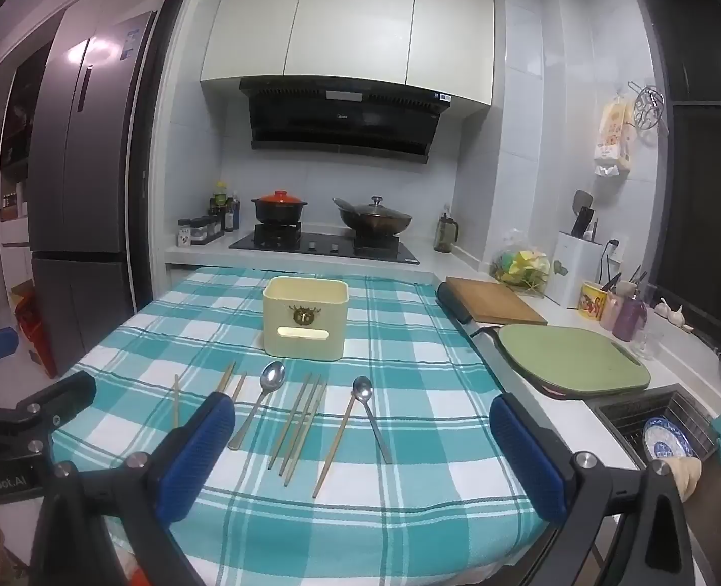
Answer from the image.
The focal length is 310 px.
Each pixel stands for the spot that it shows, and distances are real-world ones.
(1) Please give distance of the spot at pixel (150, 414) from the spot at pixel (516, 283). No need to be exact.
Solution: About 114 centimetres, straight-line.
(2) Please give distance of the spot at pixel (173, 340) from the spot at pixel (582, 298). No need to be exact.
Solution: About 119 centimetres, straight-line.
(3) Please give distance of the spot at pixel (250, 488) from the spot at pixel (341, 231). No need to be exact.
Solution: About 141 centimetres, straight-line.
(4) From the camera, how far is the spot at pixel (516, 283)? No need to be exact.
Solution: I'd say 103 centimetres.
